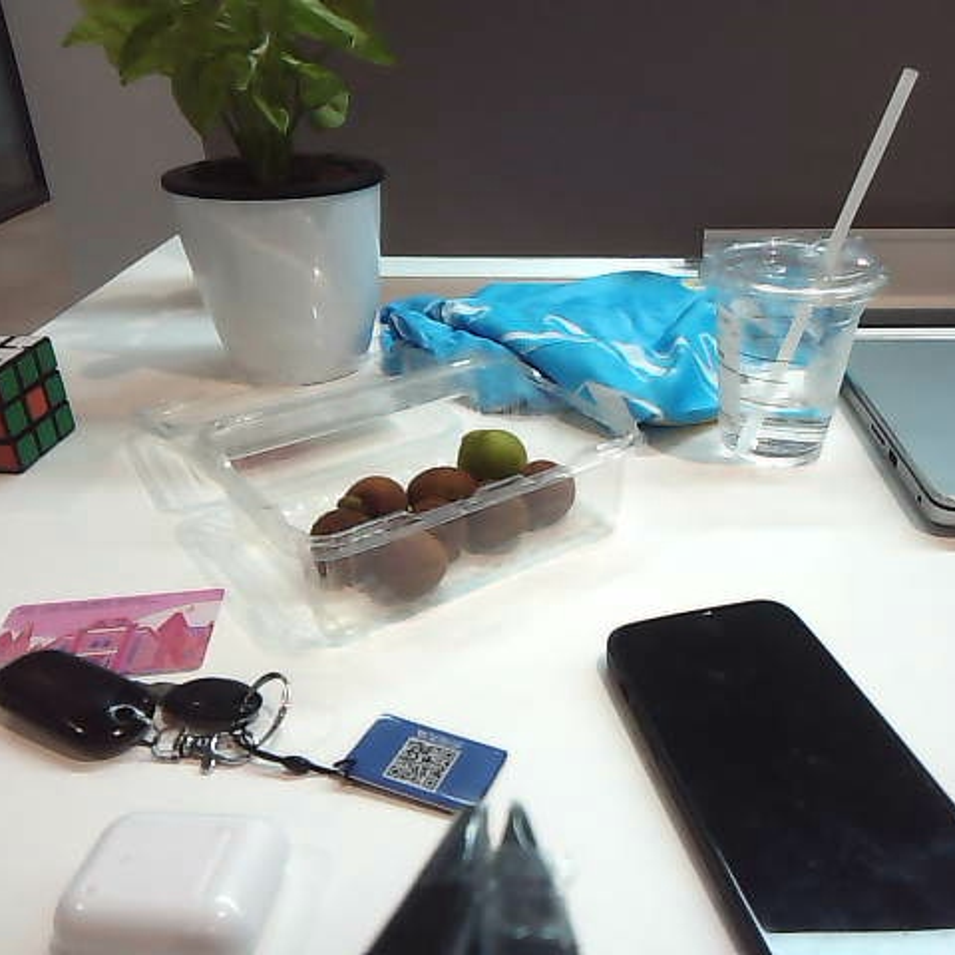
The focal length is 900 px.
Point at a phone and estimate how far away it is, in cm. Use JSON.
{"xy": [836, 850], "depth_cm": 27.1}
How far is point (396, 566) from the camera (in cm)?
36.6
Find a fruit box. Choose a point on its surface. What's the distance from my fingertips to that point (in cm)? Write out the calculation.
Where the fingertips would meet: pixel (493, 842), depth ~ 9.5 cm
Fruit box: pixel (275, 456), depth ~ 51.2 cm
Forward = object depth - fingertip depth = 51.2 - 9.5 = 41.7 cm
Right of the fingertips ~ -16.4 cm
Down from the fingertips ~ -5.1 cm
Total distance = sqrt(forward**2 + right**2 + down**2) = sqrt(41.7**2 + (-16.4)**2 + (-5.1)**2) = 45.1 cm
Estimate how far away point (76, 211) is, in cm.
199.0
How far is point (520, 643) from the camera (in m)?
0.37
